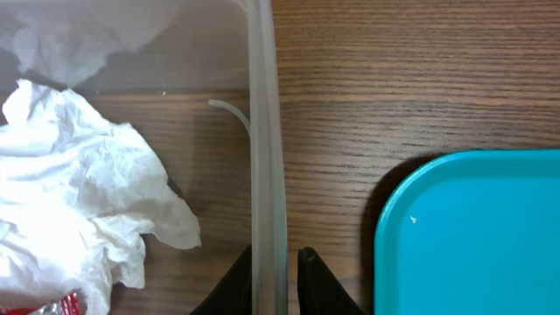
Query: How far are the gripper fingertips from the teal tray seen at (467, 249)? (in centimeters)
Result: 11.5 centimetres
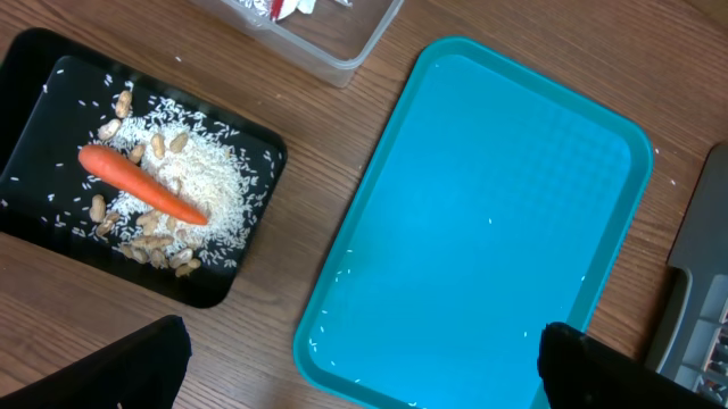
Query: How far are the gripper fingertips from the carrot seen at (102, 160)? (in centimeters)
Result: 36.4 centimetres
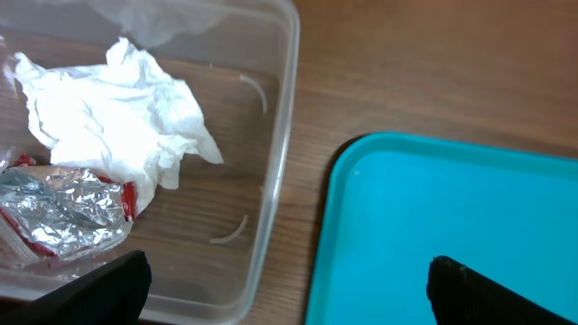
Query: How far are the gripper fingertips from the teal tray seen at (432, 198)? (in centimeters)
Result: 19.9 centimetres
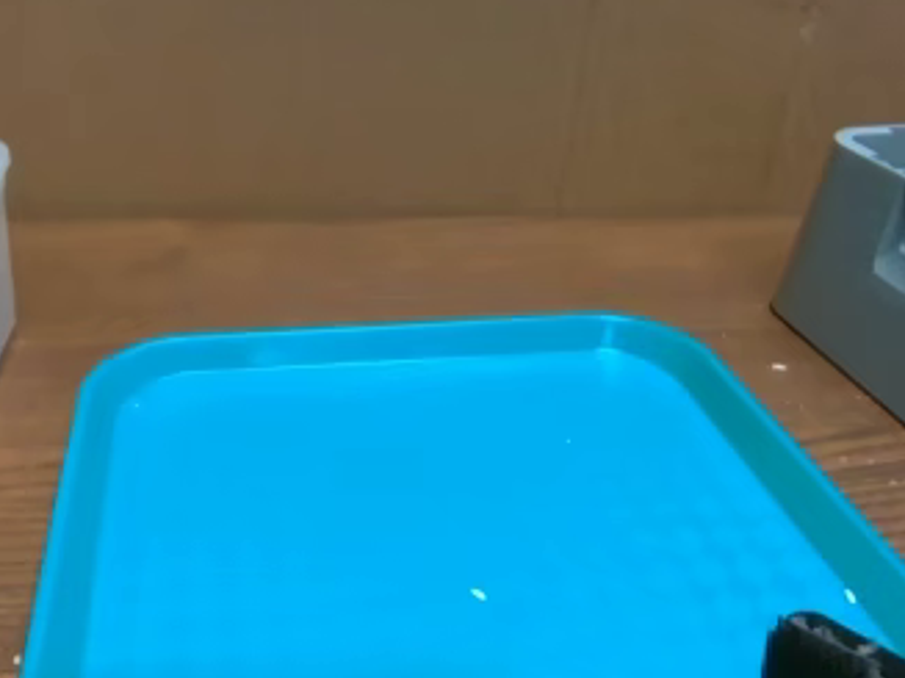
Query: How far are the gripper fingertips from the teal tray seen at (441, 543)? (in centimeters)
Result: 25.7 centimetres
